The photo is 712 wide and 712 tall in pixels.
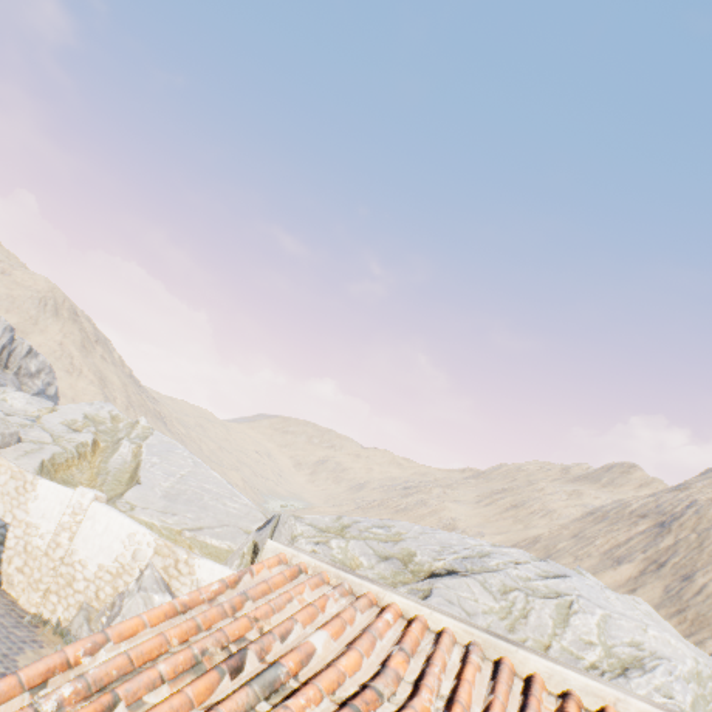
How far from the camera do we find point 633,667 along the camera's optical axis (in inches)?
417

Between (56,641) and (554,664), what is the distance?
12747 millimetres

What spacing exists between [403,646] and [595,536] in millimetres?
60385

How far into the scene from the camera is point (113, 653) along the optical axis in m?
2.27

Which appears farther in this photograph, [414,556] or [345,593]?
[414,556]

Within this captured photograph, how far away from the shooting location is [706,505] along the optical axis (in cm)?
4832

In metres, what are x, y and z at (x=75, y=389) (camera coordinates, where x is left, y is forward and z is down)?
(40.95, 70.51, 5.17)

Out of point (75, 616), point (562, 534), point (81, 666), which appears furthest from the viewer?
point (562, 534)

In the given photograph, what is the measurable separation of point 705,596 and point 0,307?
91.9 meters

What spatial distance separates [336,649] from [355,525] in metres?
12.7

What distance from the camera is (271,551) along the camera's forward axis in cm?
374

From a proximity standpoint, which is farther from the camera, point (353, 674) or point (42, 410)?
point (42, 410)

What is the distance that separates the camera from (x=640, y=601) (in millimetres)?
17891

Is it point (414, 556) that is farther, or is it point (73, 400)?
point (73, 400)

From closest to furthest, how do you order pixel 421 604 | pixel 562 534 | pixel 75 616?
pixel 421 604 < pixel 75 616 < pixel 562 534

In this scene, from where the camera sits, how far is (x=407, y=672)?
262 cm

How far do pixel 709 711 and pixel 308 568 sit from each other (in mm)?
13004

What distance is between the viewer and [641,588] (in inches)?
1533

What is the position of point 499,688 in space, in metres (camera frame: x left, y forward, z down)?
(-0.76, 2.59, 1.79)

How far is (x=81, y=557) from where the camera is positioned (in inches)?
495

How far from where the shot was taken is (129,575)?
1186 centimetres

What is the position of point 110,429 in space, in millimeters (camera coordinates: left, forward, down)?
(13454, 26467, 4145)

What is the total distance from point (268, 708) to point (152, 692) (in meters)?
0.51
